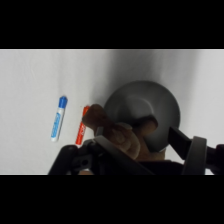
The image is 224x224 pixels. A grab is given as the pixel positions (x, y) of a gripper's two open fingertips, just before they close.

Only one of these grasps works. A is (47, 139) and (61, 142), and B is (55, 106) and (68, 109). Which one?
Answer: B

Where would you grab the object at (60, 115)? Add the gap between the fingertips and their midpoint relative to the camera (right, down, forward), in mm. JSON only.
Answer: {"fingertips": [[52, 117], [66, 121]], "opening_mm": 39, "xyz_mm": [-143, 15, 327]}

